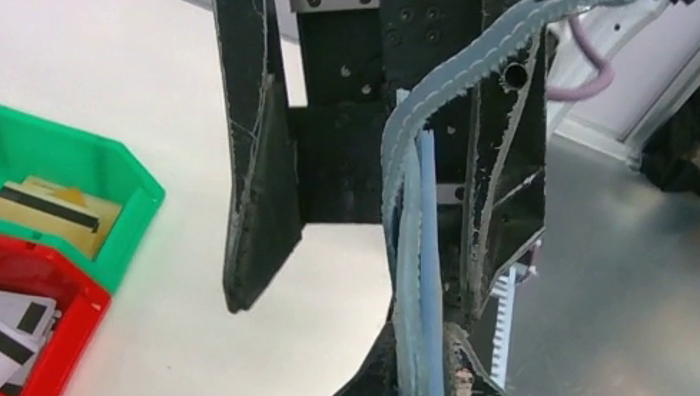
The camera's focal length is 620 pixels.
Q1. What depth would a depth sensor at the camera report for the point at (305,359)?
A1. 22 inches

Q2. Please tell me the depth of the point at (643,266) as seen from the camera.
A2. 30 inches

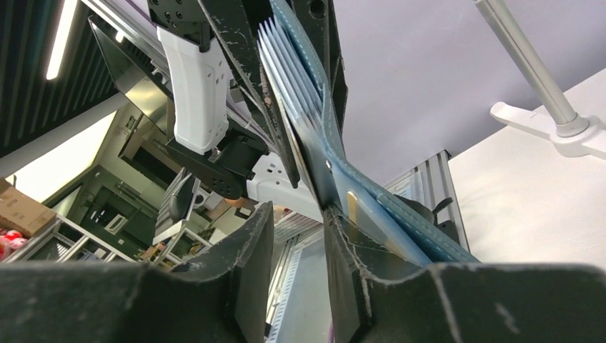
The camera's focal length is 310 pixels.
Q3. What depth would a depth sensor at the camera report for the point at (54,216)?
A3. 121 inches

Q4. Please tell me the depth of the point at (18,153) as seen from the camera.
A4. 135 inches

